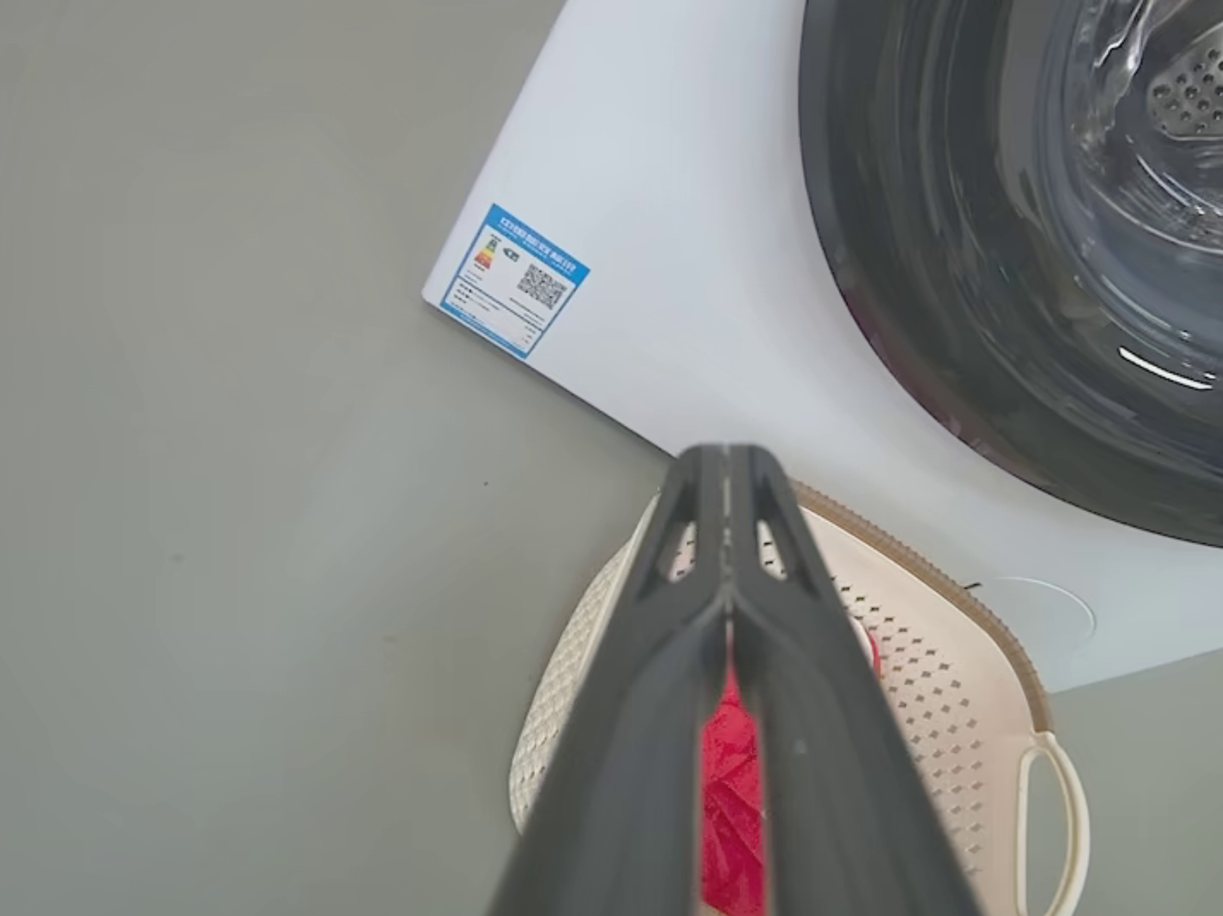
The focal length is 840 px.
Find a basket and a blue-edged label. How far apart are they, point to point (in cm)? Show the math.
Basket: at (958, 680), depth ≈ 53.2 cm
Blue-edged label: at (516, 278), depth ≈ 52.5 cm
Gap in the image plane ≈ 37.7 cm
Depth gap = 53.2 - 52.5 = 0.7 cm
Total distance = sqrt(gap in the image plane^2 + depth gap^2) = sqrt(37.7^2 + 0.7^2) = 37.7 cm
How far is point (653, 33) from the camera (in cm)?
39.3
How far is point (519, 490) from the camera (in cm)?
55.1
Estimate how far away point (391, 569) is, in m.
0.486
